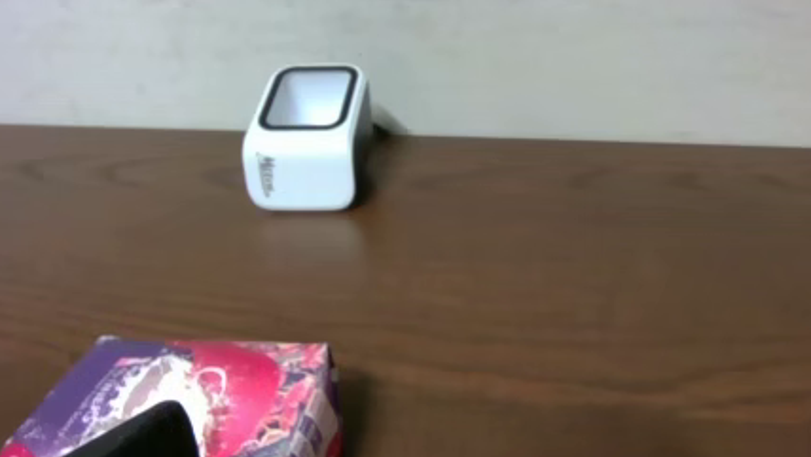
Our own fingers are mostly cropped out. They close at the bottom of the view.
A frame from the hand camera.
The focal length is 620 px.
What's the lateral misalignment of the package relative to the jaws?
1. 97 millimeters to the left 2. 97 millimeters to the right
1.
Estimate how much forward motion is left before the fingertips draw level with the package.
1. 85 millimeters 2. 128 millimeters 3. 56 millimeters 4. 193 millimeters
2.
